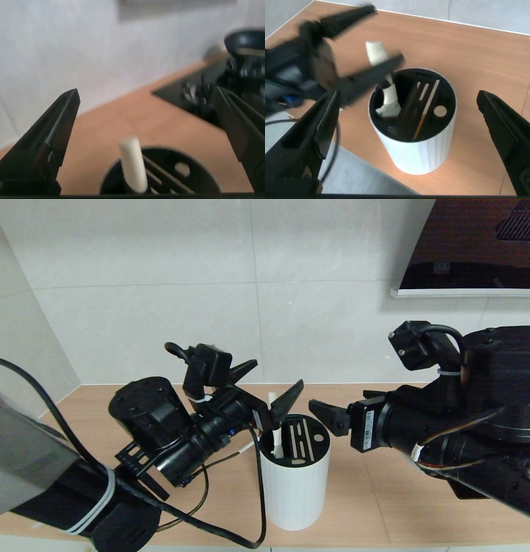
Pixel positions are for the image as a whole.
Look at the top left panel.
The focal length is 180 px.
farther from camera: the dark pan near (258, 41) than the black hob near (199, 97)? Yep
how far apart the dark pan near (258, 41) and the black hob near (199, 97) Approx. 49.4 centimeters
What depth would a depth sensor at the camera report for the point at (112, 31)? Approx. 67.1 centimeters
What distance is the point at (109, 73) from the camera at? Approx. 73.7 centimeters
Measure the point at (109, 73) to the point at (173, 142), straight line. Approx. 37.8 centimeters
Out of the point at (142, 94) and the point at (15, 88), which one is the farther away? The point at (142, 94)
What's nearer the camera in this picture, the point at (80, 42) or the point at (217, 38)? The point at (80, 42)
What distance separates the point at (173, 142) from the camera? Approx. 54.5 centimeters
